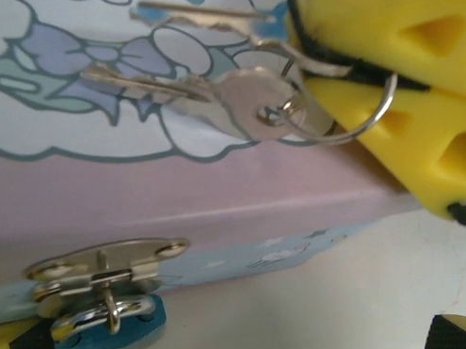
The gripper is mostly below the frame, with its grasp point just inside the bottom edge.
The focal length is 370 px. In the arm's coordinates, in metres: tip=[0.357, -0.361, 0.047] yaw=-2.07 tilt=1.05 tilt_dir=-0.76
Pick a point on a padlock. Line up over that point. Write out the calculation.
Padlock: at (121, 340)
Going straight down, the gripper lands at: (208, 347)
Gap right in the image ≈ -0.028 m
Gap up in the image ≈ -0.001 m
Image right, in the arm's axes = (cos(yaw), sin(yaw)) = (cos(-2.07), sin(-2.07)) = (-0.479, -0.878)
Image up, in the arm's axes = (-sin(yaw), cos(yaw)) = (0.878, -0.479)
Move = gap right × image right + gap up × image up = -0.028 × (-0.479, -0.878) + (-0.001) × (0.878, -0.479) = (0.013, 0.025) m
Goal = tip + move = (0.357, -0.361) + (0.013, 0.025) = (0.370, -0.336) m
Distance to move = √(0.013² + 0.025²) = 0.028 m
Lined up before moving (within 0.02 m)? 0.028 ≥ 0.02, so no
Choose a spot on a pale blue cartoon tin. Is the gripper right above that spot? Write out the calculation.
Pale blue cartoon tin: at (122, 208)
Going straight down, the gripper lands at: (208, 347)
Gap right in the image ≈ -0.036 m
Gap up in the image ≈ 0.005 m
Image right, in the arm's axes = (cos(yaw), sin(yaw)) = (cos(-2.07), sin(-2.07)) = (-0.479, -0.878)
Image up, in the arm's axes = (-sin(yaw), cos(yaw)) = (0.878, -0.479)
Move = gap right × image right + gap up × image up = -0.036 × (-0.479, -0.878) + 0.005 × (0.878, -0.479) = (0.022, 0.029) m
Goal = tip + move = (0.357, -0.361) + (0.022, 0.029) = (0.379, -0.332) m
Distance to move = √(0.022² + 0.029²) = 0.036 m
Lined up (within 0.02 m)? 0.036 ≥ 0.02, so no
